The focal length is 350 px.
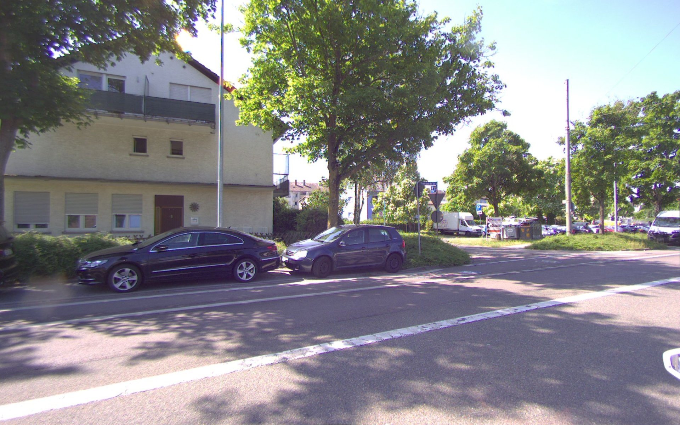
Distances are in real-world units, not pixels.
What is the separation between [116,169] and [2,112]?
27.6 feet

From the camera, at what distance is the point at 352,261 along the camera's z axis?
10628 millimetres

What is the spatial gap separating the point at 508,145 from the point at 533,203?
1592 inches

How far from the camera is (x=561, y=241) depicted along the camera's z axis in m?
21.8

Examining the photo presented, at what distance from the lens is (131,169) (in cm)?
1670

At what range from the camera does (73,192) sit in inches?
626

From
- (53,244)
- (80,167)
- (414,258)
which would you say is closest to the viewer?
(53,244)

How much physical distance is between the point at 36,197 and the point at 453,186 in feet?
84.4

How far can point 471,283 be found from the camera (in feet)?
27.2

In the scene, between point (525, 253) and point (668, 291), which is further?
point (525, 253)

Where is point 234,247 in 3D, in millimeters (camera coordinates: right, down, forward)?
(-2818, 800, 9104)

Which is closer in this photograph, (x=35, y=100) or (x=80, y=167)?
(x=35, y=100)

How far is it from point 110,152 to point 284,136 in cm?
894

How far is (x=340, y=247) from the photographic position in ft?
34.3

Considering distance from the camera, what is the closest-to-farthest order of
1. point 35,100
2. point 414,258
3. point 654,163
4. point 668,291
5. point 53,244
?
point 668,291
point 35,100
point 53,244
point 414,258
point 654,163

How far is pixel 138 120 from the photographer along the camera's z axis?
1623cm

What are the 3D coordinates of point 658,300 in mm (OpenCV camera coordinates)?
(5858, 1517, 6468)

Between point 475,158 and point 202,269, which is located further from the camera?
point 475,158

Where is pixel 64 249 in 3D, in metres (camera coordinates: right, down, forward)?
(-7.46, 0.90, 9.34)

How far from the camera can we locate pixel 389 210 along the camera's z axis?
4547cm

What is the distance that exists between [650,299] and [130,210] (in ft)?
62.4

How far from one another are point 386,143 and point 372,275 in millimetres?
5311

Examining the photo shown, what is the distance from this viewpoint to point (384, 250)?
11.2 metres
